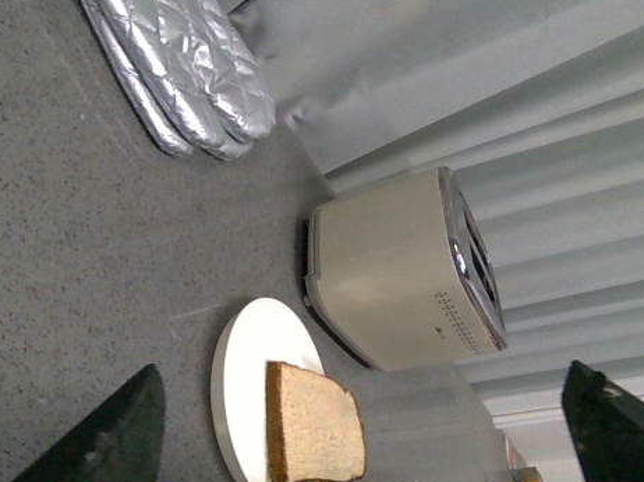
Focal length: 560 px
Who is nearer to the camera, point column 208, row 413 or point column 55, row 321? point column 55, row 321
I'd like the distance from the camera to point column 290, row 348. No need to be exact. 0.53 metres
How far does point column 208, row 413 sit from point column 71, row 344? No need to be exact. 0.13 metres
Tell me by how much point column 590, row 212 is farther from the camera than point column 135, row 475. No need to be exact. 0.73 metres
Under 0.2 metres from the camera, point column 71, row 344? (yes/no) no
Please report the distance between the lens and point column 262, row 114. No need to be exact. 0.53 metres
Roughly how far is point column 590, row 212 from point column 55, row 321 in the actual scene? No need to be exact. 0.74 metres
